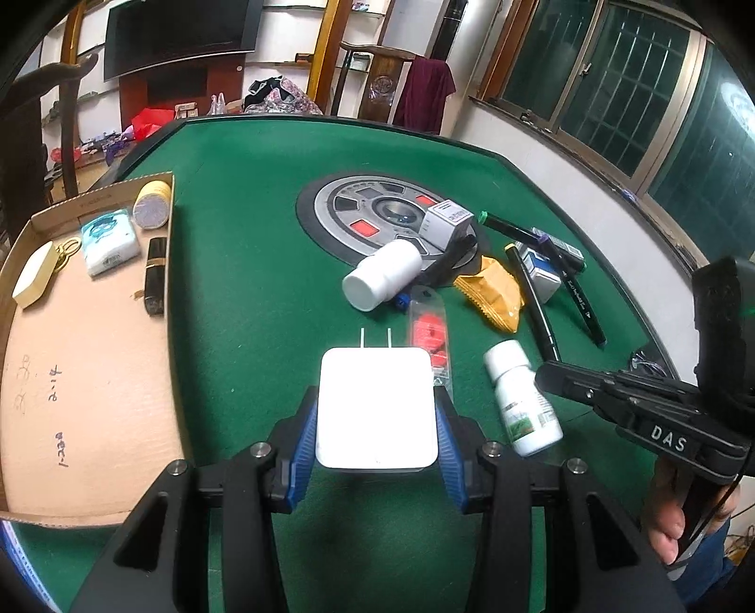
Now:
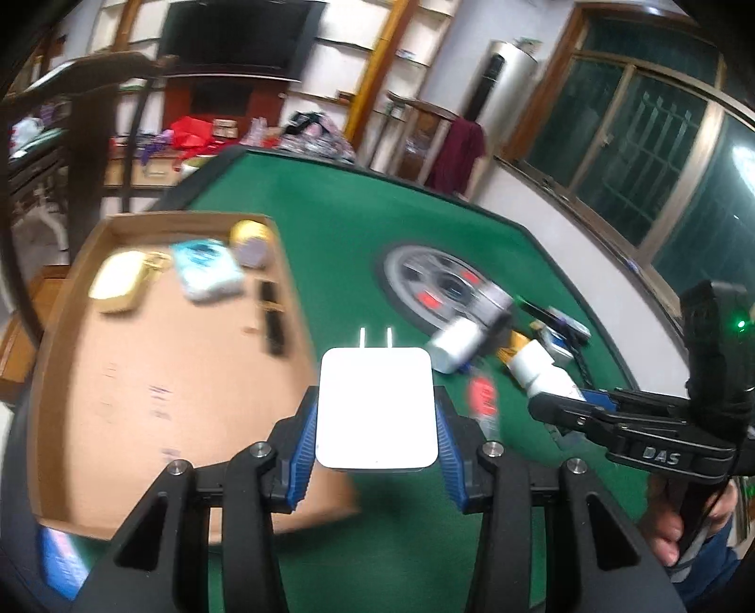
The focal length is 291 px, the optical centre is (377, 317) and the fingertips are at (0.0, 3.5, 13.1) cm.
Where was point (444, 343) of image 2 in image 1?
[362, 272]
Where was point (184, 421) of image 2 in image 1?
[71, 399]
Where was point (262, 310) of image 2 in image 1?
[146, 268]
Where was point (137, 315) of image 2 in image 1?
[47, 304]
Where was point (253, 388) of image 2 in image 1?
[130, 352]
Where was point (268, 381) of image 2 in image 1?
[144, 342]
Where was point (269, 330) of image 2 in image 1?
[152, 288]
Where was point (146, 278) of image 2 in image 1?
[60, 266]
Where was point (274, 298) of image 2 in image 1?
[161, 253]
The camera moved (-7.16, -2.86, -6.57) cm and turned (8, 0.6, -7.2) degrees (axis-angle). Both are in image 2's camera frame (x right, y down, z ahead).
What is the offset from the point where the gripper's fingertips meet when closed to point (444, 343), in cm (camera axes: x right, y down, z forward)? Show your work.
Match in image 1: (362, 272)
Lens distortion: small
Without the rotation = (362, 272) rotated by (-8, -0.6, 7.2) degrees = (362, 311)
Disparity in x = 362 − 444 = -82 px
Pixels from centre = 362 − 377 = -15 px
Depth = (focal length × move right − pixels from centre × move ahead) / disparity = (291 × (-7.16) − (-15) × (-6.57)) / (-82) = (-2083.56 − 98.55) / (-82) = -2182.11 / (-82) = 26.6 cm
Right of the camera = (x − centre x) × depth / focal length = (444 − 377) × 26.6 / 291 = 6.1 cm
Down from the camera = (y − centre y) × depth / focal length = (343 − 317) × 26.6 / 291 = 2.4 cm
Offset = (right, down, depth) − fingertips = (6.1, 2.4, 26.6) − (0.0, 3.5, 13.1) = (6.1, -1.1, 13.5) cm
Between the fingers? no
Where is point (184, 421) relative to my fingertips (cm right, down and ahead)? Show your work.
Match in image 1: (71, 399)
Lens distortion: too large to triangulate
Depth by eye ≈ 15.5 cm
Right of the camera ≈ -12.9 cm
Down from the camera ≈ 7.0 cm
Offset = (right, down, depth) − fingertips = (-12.9, 7.0, 15.5) − (0.0, 3.5, 13.1) = (-12.9, 3.5, 2.4) cm
Between the fingers? no
